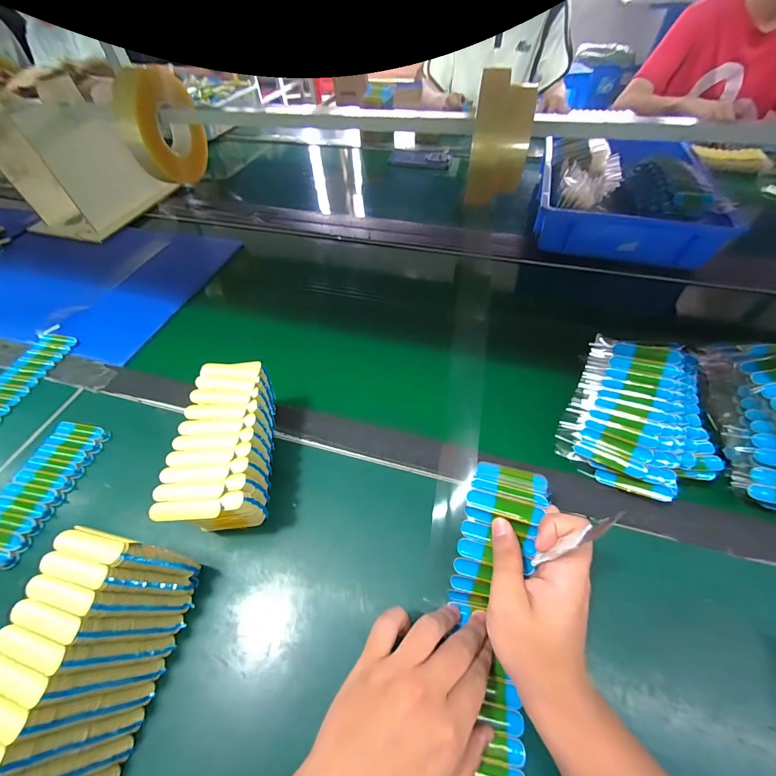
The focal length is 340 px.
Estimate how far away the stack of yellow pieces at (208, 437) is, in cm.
34.9
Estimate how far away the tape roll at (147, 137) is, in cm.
61.4
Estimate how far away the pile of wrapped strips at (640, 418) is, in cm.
36.3
